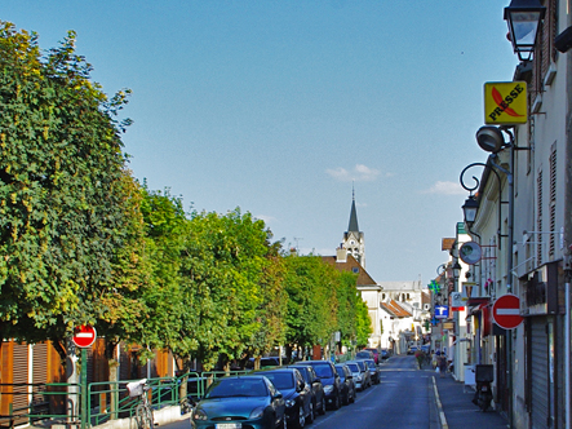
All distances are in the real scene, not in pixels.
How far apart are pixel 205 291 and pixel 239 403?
12.2 meters

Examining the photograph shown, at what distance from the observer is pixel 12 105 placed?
50.5 ft

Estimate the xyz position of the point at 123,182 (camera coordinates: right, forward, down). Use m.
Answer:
(-3.15, 19.13, -0.61)

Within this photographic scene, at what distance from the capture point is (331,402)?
3500 cm

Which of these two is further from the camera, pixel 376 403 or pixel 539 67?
pixel 376 403

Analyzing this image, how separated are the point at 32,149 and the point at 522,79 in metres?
10.4

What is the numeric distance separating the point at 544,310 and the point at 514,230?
7975 millimetres

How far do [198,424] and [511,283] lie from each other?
26.5 ft

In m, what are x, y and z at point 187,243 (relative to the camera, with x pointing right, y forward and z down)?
(-3.25, 32.71, 0.96)

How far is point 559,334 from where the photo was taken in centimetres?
1504

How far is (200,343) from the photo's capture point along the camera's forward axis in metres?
32.7

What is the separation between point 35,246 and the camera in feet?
51.7

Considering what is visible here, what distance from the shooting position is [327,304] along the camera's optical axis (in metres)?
74.9

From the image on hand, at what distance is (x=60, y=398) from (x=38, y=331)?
648cm

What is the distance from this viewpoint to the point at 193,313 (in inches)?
1234

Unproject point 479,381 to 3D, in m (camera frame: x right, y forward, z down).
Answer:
(6.24, 32.06, 5.40)

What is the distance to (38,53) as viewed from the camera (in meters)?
16.3

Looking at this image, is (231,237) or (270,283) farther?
(270,283)

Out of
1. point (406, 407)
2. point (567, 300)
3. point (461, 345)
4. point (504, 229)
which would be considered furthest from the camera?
point (461, 345)

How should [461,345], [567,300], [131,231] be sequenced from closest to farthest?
1. [567,300]
2. [131,231]
3. [461,345]

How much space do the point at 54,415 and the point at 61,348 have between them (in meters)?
3.39

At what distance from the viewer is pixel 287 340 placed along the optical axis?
63597mm

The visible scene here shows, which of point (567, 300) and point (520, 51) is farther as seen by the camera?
point (520, 51)
